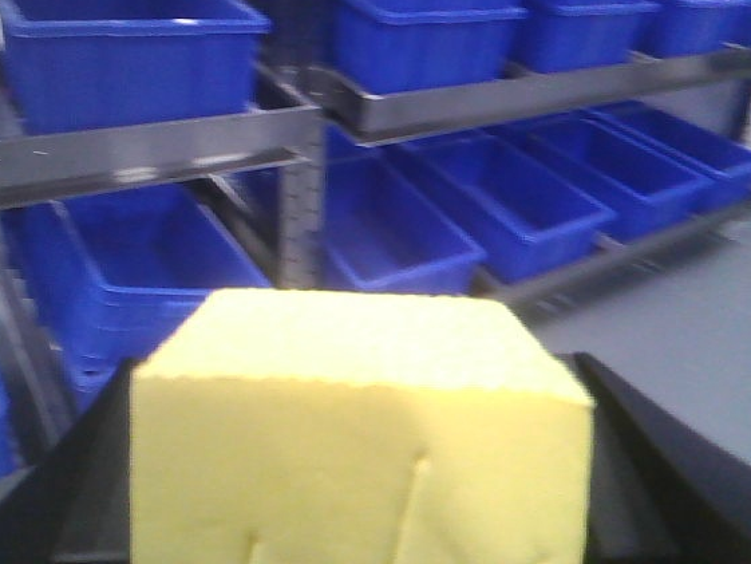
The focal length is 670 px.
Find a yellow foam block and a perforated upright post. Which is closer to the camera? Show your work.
Yellow foam block: pixel (362, 445), depth ≈ 8.0 cm
Perforated upright post: pixel (295, 189), depth ≈ 120.6 cm
Depths: 8.0 < 120.6
Closer: yellow foam block
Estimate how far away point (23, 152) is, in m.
0.898
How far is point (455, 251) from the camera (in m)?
1.667
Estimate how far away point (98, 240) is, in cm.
156.8
